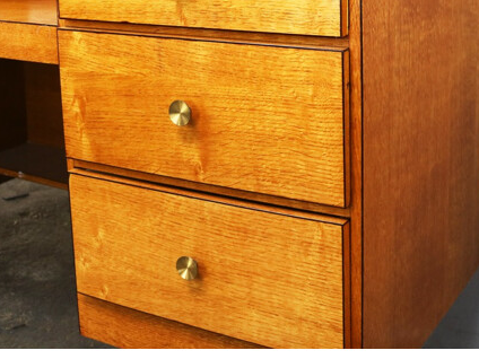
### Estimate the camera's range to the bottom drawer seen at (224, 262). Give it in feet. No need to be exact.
approx. 5 feet

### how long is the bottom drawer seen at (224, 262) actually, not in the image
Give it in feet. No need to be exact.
approx. 1 foot

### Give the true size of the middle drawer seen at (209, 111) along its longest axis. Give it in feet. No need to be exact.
approx. 1 foot

